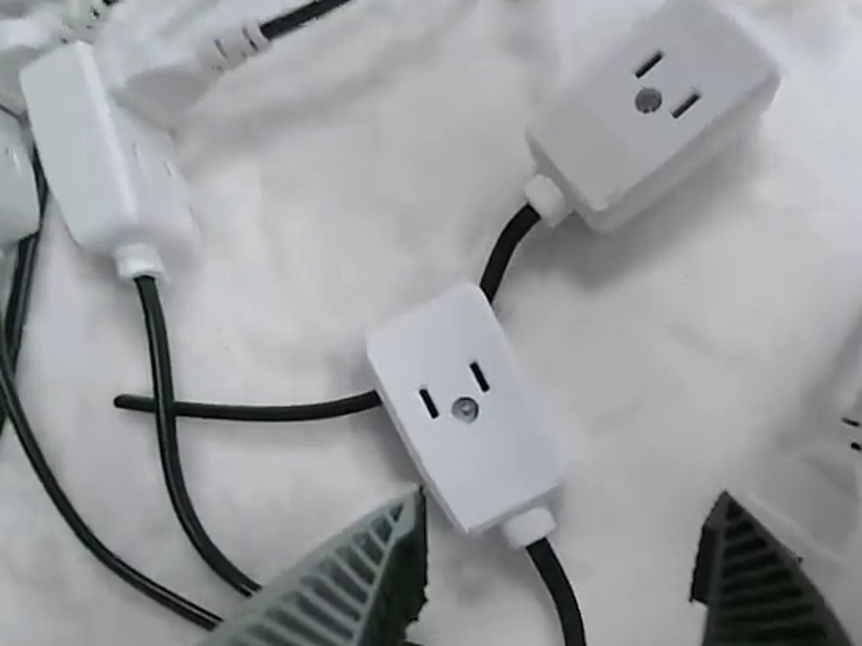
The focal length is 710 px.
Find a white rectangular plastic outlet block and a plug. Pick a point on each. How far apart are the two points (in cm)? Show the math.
White rectangular plastic outlet block: pixel (462, 408), depth ~ 15.4 cm
Plug: pixel (688, 80), depth ~ 14.9 cm
Gap across the image ~ 8.3 cm
Depth gap = 15.4 - 14.9 = 0.5 cm
Straight-line distance = sqrt(gap across the image**2 + depth gap**2) = sqrt(8.3**2 + 0.5**2) = 8.3 cm
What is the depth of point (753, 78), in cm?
14.6
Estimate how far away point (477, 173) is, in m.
0.178
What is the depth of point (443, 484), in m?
0.152
